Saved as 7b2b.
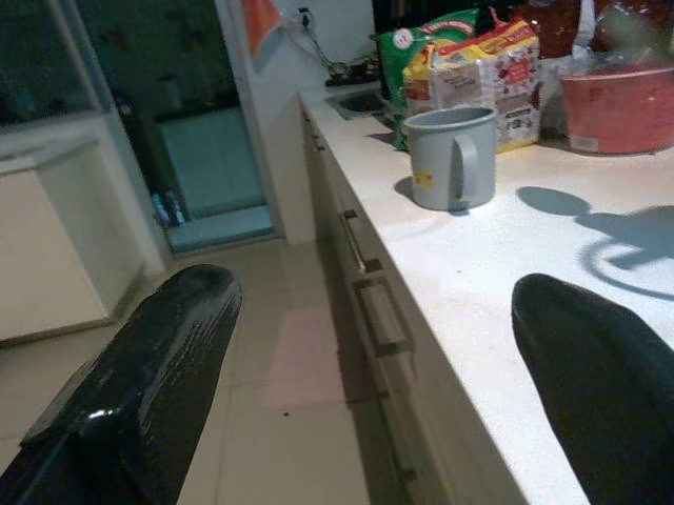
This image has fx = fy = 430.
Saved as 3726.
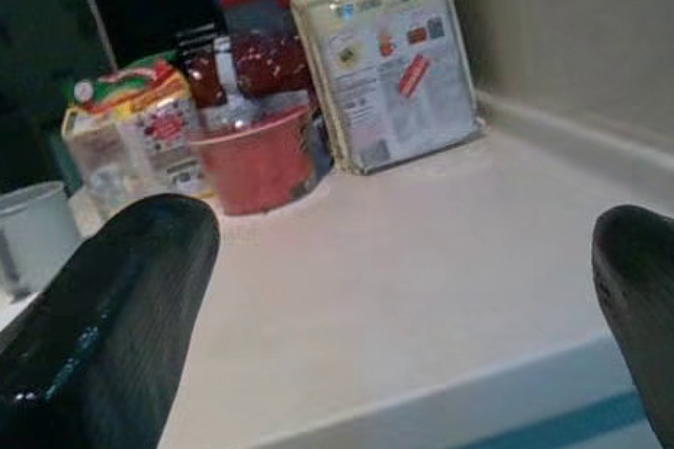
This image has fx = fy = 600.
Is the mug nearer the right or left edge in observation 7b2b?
right

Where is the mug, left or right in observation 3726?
left

